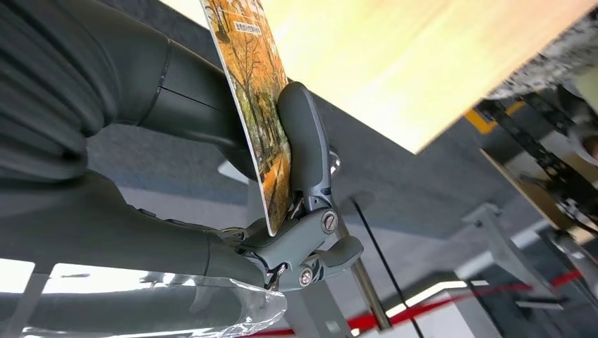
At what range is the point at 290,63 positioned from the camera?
34.3 centimetres
